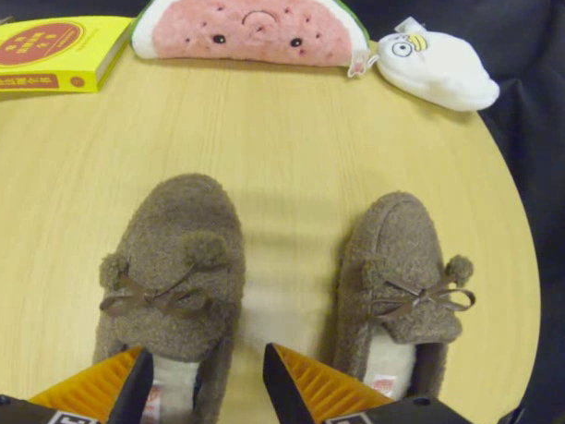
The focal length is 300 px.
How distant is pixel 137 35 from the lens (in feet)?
0.867

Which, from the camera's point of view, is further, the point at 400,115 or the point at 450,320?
the point at 400,115

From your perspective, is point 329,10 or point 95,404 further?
point 329,10

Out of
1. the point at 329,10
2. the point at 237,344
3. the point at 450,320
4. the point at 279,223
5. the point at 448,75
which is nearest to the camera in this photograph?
the point at 450,320

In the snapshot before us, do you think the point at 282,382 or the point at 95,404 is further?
the point at 282,382

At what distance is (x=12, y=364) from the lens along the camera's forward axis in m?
0.120

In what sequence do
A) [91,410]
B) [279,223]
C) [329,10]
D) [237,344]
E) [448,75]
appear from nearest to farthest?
[91,410], [237,344], [279,223], [329,10], [448,75]

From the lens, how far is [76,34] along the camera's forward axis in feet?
0.835

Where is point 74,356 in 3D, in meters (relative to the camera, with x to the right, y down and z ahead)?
(-0.137, 0.117, 0.144)

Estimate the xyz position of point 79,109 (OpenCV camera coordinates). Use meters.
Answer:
(-0.215, -0.134, 0.252)

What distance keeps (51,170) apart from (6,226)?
75 millimetres

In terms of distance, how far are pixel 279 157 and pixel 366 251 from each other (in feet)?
0.444

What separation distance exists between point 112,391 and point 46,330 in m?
0.122

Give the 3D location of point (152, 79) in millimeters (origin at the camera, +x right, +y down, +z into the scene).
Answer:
(-145, -183, 296)

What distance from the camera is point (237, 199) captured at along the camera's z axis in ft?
0.792

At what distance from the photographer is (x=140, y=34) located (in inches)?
10.30

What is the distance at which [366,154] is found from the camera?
11.98 inches

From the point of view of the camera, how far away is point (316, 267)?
0.751ft

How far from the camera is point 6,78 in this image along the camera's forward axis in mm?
197

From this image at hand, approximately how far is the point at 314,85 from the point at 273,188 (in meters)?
0.191

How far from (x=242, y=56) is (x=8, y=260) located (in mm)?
348

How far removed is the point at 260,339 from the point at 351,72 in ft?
1.221

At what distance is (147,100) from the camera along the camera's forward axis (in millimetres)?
277
